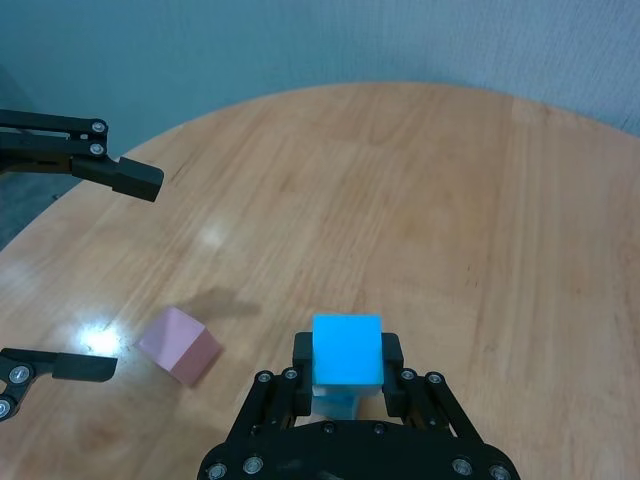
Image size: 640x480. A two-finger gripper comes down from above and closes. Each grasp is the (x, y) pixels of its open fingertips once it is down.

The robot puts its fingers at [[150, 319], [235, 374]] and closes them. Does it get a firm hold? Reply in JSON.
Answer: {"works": true}

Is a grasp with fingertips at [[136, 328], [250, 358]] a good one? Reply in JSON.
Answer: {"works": true}

